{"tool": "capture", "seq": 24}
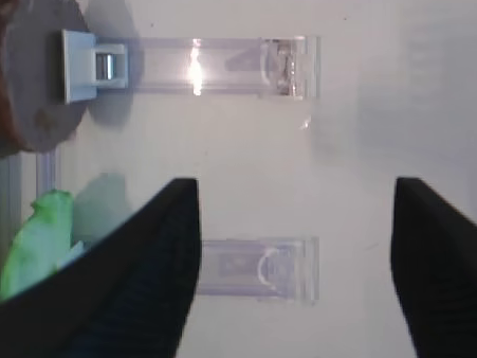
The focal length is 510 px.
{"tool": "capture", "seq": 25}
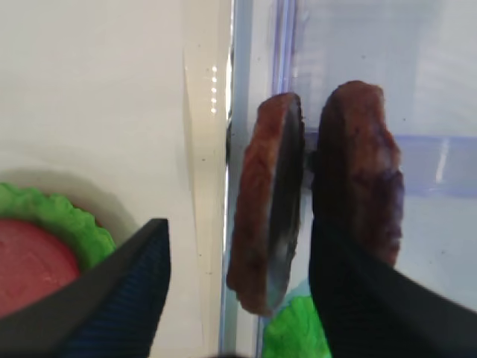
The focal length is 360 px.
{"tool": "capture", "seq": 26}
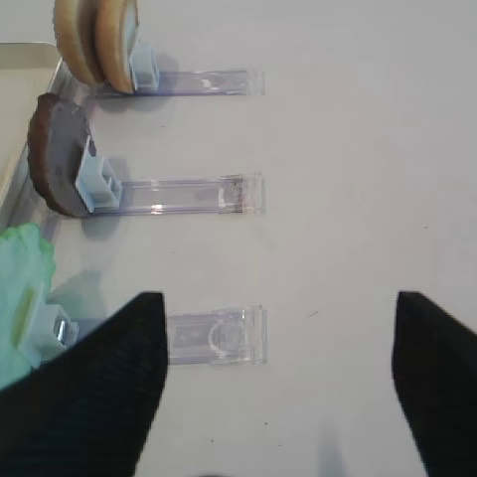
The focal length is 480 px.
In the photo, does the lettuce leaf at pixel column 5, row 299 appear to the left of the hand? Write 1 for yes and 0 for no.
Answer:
1
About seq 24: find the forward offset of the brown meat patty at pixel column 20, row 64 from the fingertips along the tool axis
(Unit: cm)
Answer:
Around 13.3 cm to go.
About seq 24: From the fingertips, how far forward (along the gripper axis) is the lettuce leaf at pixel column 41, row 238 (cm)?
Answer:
It's 11.8 cm.
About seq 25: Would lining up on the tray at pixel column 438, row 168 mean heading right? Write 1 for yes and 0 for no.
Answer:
1
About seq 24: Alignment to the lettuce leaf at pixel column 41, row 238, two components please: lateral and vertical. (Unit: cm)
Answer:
Approximately 12.9 cm left and 9.2 cm down.
